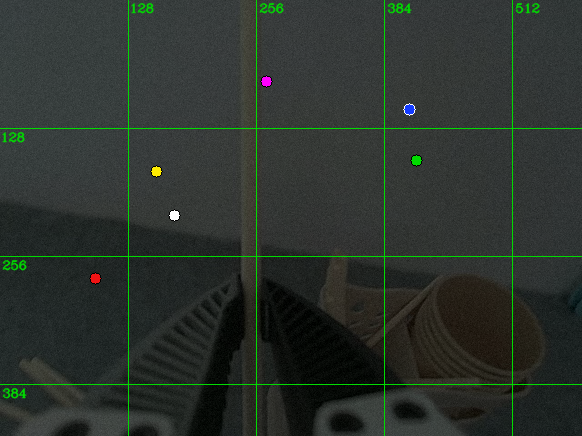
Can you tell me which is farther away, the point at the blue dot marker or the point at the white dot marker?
The point at the white dot marker.
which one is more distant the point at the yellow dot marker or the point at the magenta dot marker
The point at the yellow dot marker.
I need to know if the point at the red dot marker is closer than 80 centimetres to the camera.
Yes.
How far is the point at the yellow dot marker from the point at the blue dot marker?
27.4 centimetres.
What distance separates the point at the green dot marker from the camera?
45.1 centimetres.
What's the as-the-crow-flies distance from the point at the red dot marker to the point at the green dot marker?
36.0 centimetres.
